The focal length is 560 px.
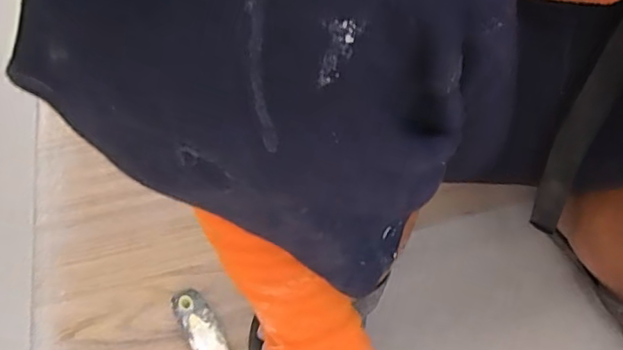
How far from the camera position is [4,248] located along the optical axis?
0.606 m

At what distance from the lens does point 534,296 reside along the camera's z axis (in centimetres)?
51.9

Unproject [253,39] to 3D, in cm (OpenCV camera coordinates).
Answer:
(-1.0, -2.7, 12.1)

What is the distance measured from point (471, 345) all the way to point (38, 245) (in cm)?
46.7

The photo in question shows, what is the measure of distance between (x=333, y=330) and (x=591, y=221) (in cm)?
26.5

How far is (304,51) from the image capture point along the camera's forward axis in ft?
0.399

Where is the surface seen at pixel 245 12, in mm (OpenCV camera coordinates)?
(-12, -31, 119)

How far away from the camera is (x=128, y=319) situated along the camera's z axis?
1.910ft

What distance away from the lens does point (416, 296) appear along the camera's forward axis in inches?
20.68

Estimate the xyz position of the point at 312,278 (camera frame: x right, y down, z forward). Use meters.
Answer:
(0.003, 0.071, 0.381)

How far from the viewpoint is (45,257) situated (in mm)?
643

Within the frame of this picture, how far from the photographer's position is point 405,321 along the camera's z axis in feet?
1.684

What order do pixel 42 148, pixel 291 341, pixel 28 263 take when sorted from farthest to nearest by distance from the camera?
pixel 42 148 → pixel 28 263 → pixel 291 341

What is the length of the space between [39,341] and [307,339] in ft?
1.067

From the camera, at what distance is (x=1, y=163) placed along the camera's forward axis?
2.157 ft

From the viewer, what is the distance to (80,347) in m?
0.573

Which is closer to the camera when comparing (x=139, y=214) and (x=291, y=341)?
(x=291, y=341)

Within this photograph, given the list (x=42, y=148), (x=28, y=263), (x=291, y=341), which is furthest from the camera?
(x=42, y=148)

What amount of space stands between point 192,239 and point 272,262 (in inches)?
10.06

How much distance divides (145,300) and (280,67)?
20.25 inches

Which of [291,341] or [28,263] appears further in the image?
[28,263]

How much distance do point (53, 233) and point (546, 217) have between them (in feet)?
1.701
